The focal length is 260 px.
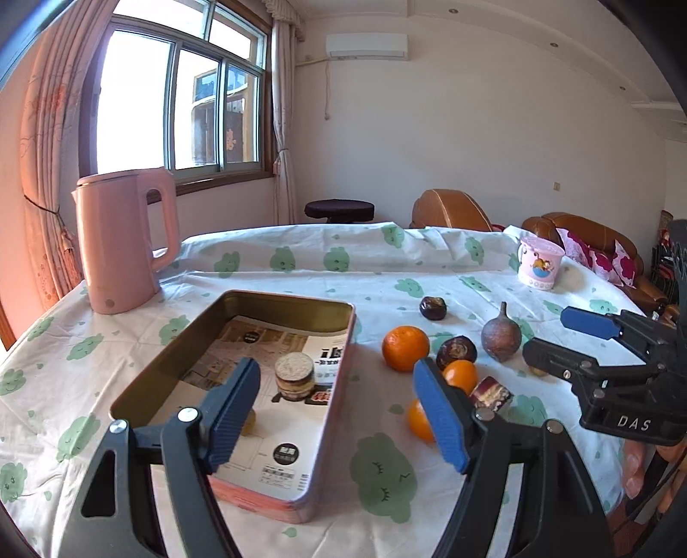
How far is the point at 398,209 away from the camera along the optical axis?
2.432m

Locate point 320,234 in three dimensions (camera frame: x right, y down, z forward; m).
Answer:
(-0.028, -0.106, 0.464)

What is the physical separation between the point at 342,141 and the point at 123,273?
2438mm

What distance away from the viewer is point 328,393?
21.0cm

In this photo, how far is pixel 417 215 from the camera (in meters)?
1.929

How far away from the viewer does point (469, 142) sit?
1.970m

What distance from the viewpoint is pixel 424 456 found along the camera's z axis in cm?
15.5

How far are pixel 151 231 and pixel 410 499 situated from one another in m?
1.395

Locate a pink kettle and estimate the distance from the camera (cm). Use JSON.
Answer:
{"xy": [123, 241], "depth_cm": 28.8}

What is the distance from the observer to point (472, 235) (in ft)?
1.631

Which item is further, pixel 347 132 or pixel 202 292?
pixel 347 132

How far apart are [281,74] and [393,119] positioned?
3.677 ft

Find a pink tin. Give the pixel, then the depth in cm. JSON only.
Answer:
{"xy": [284, 296], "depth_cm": 27.3}

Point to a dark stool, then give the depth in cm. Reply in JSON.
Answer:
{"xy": [339, 210], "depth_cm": 201.3}

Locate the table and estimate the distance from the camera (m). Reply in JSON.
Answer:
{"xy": [301, 266], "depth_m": 0.441}

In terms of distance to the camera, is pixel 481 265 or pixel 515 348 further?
pixel 481 265

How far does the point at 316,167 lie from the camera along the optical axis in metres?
2.382

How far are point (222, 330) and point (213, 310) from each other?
0.109 ft

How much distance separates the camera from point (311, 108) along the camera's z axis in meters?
2.123

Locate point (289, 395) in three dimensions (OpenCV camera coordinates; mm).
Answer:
(-38, 82, 199)

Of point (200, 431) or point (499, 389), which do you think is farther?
point (499, 389)
